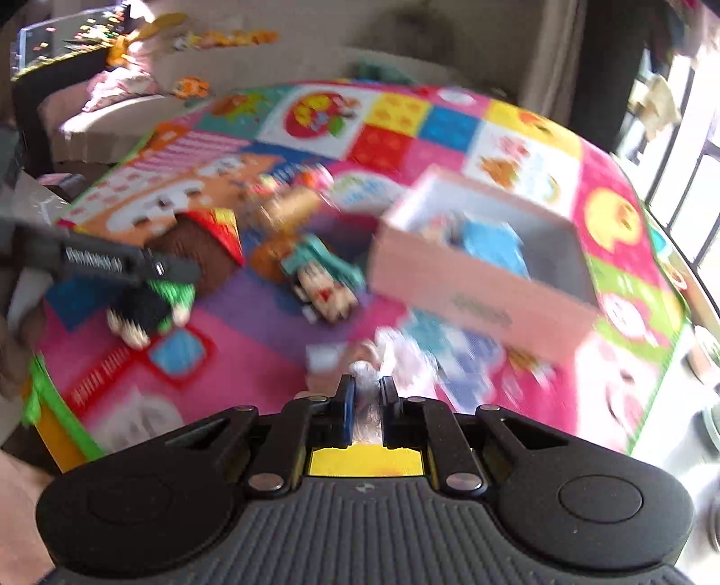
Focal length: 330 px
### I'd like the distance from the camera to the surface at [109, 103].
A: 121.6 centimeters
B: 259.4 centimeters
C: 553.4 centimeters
A

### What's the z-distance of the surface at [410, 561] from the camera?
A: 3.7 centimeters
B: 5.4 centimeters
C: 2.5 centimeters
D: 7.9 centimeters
A

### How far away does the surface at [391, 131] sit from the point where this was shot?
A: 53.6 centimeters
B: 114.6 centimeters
A

